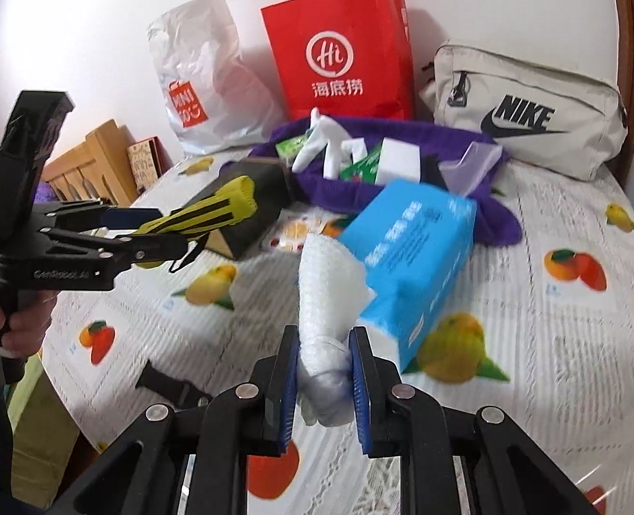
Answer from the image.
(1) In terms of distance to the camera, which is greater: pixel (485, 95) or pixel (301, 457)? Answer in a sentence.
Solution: Pixel (485, 95), it's more distant.
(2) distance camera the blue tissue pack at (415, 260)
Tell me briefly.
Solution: About 0.194 m from the camera.
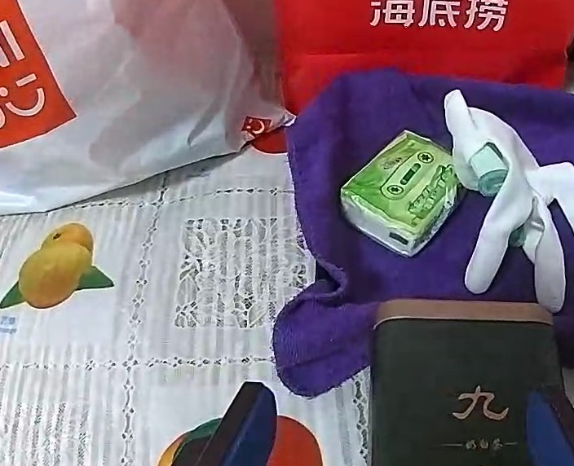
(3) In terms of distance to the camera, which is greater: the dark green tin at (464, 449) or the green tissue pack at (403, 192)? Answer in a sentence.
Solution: The green tissue pack, it's more distant.
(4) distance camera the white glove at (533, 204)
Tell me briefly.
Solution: About 0.252 m from the camera.
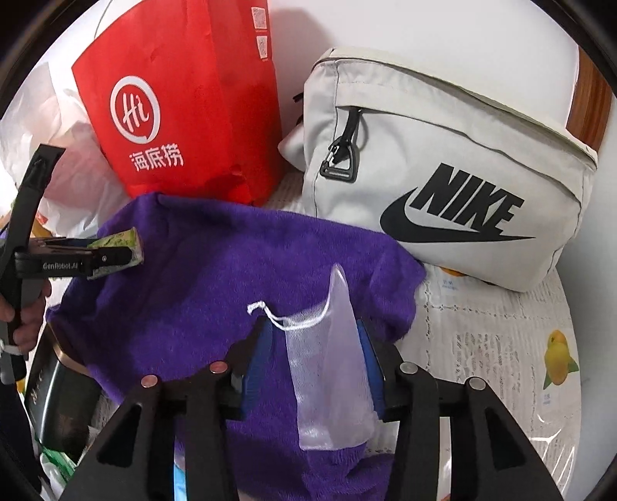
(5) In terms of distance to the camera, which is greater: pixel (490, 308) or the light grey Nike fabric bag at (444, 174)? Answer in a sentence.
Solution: Pixel (490, 308), it's more distant.
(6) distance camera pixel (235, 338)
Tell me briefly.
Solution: About 0.175 m from the camera.
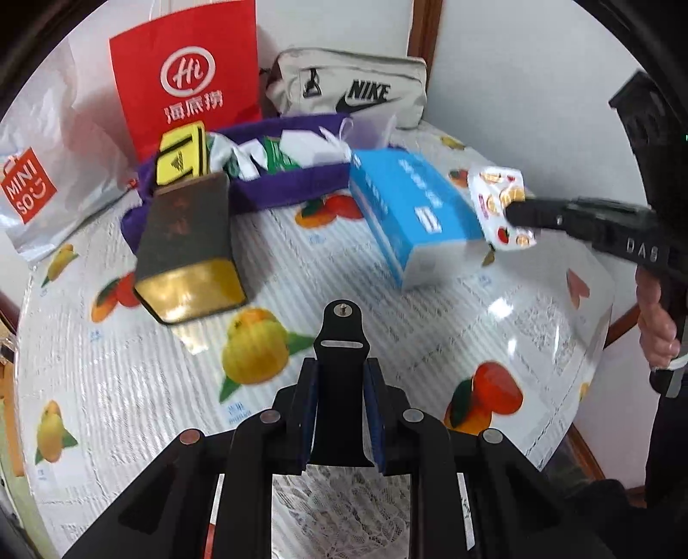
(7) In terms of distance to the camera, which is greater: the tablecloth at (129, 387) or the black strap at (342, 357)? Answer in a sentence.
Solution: The tablecloth, it's more distant.
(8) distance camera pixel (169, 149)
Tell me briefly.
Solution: About 0.237 m from the camera.
